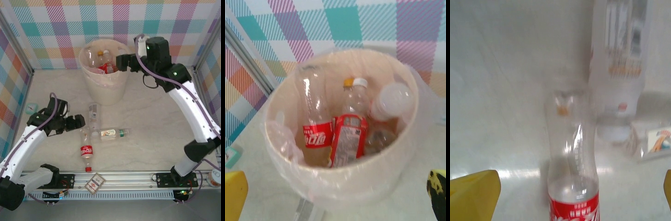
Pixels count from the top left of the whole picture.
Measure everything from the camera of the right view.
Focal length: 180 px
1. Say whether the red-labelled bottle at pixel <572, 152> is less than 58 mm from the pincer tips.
Nope
